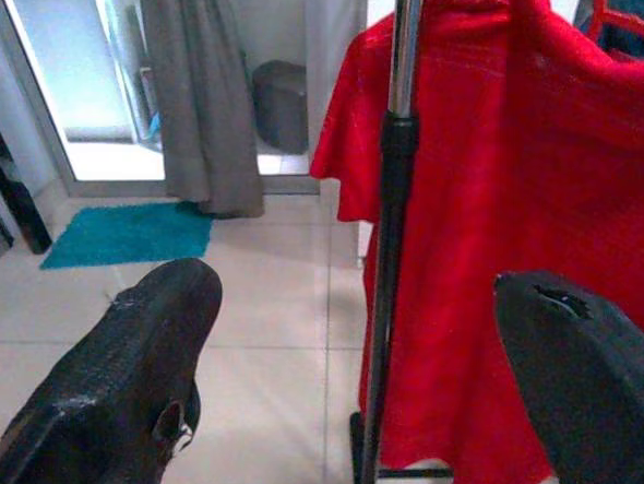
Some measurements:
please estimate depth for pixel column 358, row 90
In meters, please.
Approximately 0.435 m.
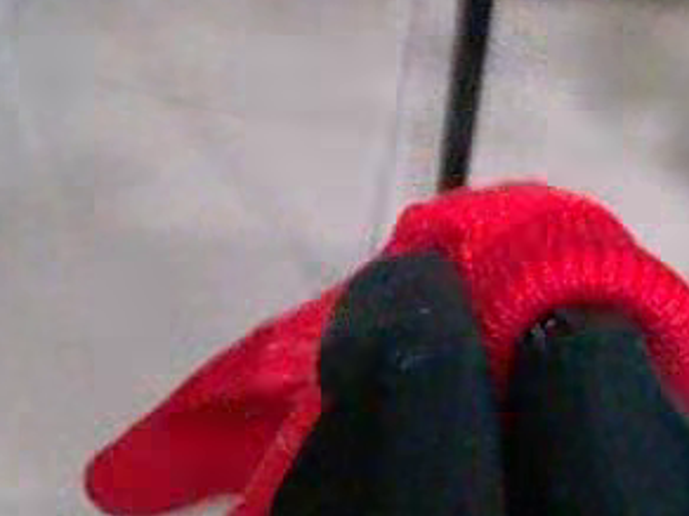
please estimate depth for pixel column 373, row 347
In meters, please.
Approximately 0.072 m.
